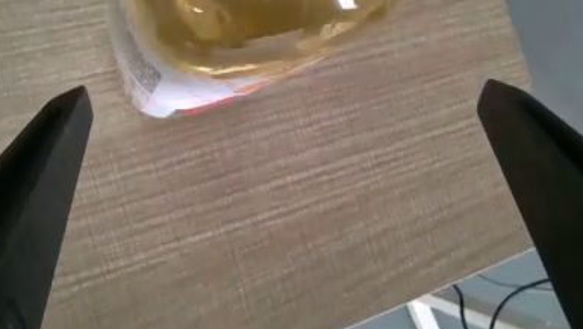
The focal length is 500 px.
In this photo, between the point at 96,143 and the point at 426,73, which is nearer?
the point at 96,143

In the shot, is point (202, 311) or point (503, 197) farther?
point (503, 197)

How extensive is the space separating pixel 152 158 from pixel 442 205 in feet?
0.51

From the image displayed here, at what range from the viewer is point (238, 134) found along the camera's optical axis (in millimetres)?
241

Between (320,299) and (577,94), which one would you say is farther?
(577,94)

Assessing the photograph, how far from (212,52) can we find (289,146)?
0.15 m

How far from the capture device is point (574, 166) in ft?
0.31

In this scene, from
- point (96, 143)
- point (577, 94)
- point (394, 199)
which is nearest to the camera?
point (96, 143)

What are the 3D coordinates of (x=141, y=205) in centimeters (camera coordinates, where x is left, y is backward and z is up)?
(6.9, -22.4, -1.9)

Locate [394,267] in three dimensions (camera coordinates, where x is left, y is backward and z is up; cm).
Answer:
(-5.3, -26.6, -5.3)

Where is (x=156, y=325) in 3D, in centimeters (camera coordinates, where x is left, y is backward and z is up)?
(6.1, -22.4, -7.2)

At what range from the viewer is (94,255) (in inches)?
8.51

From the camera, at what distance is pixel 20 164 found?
8.9cm

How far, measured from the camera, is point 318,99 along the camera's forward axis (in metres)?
0.26

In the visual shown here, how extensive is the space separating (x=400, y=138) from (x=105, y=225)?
0.515 feet

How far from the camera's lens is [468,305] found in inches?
40.97

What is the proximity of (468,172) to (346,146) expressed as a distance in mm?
75

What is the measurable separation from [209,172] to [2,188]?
0.500 feet

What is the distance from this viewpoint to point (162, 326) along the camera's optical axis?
22.5 cm

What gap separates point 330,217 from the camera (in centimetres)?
25.6

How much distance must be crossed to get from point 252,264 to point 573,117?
163.4 cm

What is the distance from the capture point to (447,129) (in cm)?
28.2

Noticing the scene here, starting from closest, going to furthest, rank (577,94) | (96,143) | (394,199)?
1. (96,143)
2. (394,199)
3. (577,94)
